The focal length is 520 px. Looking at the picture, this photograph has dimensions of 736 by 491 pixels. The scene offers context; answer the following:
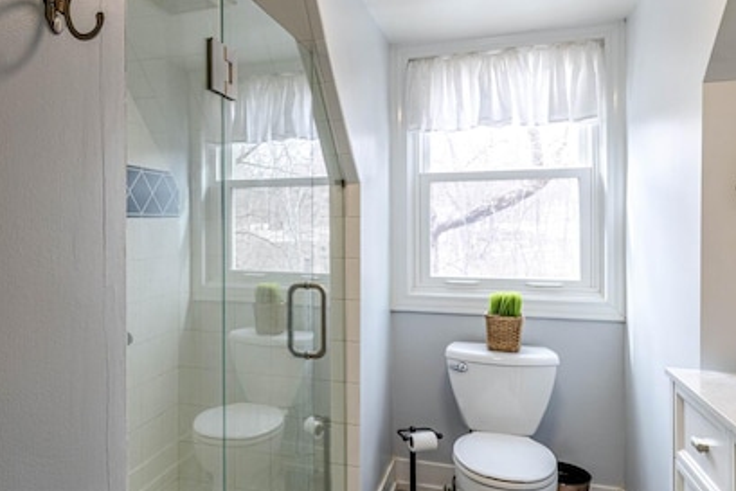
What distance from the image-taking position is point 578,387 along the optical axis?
2.46 metres

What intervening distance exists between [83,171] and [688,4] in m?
1.83

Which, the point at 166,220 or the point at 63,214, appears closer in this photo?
the point at 63,214

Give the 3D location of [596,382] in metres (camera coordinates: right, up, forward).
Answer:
(1.04, -0.63, 2.44)

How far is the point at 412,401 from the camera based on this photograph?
2601 millimetres

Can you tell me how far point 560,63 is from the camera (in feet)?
8.09

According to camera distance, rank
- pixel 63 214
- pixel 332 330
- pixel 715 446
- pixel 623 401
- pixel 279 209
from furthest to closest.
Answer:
1. pixel 623 401
2. pixel 332 330
3. pixel 279 209
4. pixel 715 446
5. pixel 63 214

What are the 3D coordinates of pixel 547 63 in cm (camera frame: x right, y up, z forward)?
(83, 84, 248)

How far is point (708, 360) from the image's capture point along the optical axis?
1.59 meters

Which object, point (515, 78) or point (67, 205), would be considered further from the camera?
point (515, 78)

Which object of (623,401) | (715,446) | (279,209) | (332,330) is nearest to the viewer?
(715,446)

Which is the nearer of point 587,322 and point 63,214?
point 63,214

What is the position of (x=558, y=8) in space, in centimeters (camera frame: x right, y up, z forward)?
(79, 99, 224)

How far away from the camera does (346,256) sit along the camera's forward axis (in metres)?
2.05

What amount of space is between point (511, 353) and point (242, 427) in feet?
4.32

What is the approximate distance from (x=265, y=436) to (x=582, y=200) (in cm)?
183

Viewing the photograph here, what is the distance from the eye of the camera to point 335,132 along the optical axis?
187 cm

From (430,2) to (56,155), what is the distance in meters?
1.92

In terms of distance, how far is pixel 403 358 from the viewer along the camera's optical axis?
261cm

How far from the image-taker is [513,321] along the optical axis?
7.64ft

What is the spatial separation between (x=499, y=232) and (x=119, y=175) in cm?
217

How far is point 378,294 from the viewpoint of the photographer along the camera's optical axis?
7.87 feet

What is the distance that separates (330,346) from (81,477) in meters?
1.40
